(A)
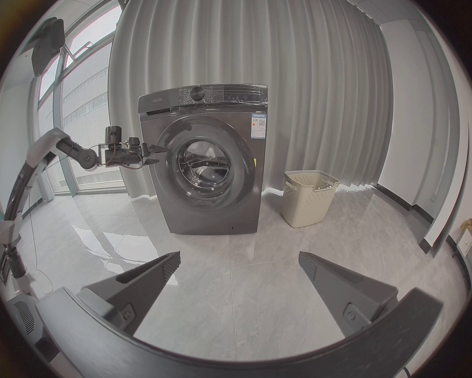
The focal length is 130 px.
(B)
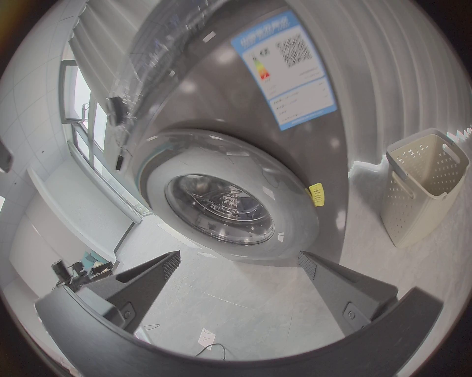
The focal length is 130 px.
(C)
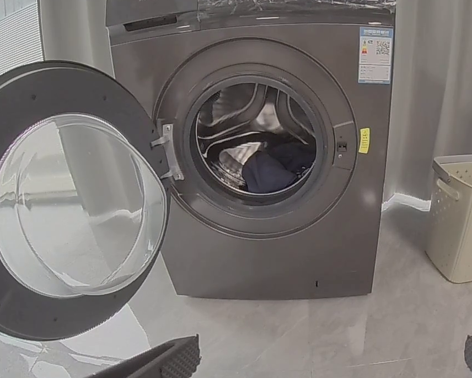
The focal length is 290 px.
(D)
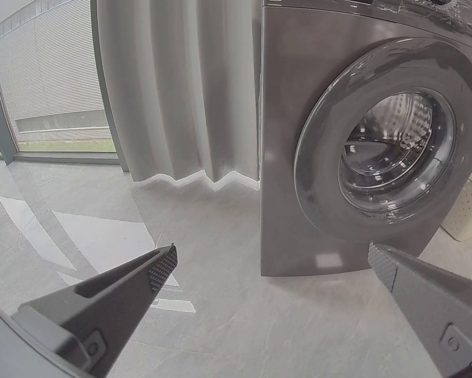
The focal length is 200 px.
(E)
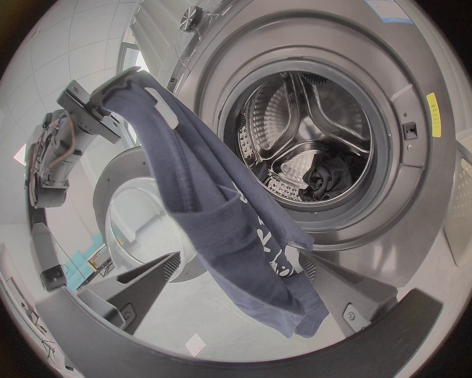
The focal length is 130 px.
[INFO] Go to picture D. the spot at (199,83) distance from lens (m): 0.75
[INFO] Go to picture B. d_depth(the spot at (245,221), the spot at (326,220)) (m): 0.23
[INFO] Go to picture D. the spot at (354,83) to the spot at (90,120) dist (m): 1.49
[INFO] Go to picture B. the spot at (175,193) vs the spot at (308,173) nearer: spot at (308,173)
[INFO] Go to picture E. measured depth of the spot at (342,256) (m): 0.22
